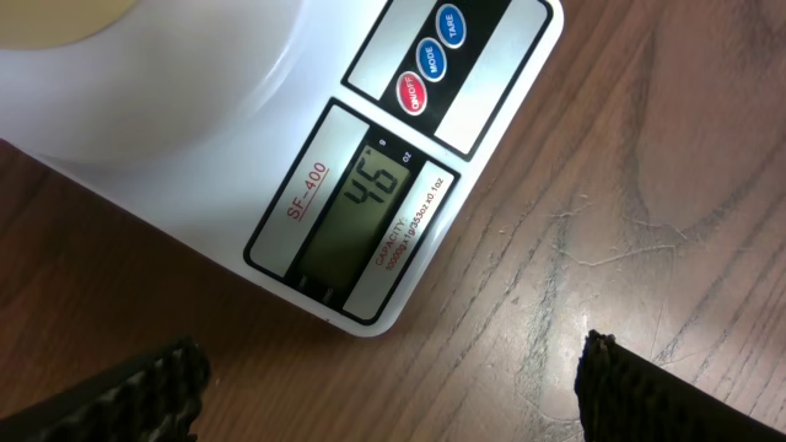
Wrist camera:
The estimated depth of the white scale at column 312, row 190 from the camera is 15 cm.
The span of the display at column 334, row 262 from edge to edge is 2 cm.
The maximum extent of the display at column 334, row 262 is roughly 5 cm.
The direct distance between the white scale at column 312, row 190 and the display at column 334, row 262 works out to 3 cm.
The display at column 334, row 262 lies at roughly 15 cm from the camera.
